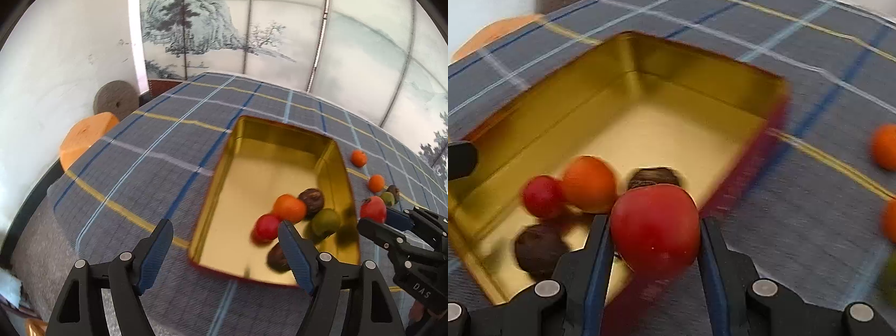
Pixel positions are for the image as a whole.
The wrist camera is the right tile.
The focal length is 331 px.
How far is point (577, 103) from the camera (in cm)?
30.6
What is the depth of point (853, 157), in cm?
22.6
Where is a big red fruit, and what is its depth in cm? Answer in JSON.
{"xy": [655, 228], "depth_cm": 10.0}
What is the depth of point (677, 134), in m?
0.27
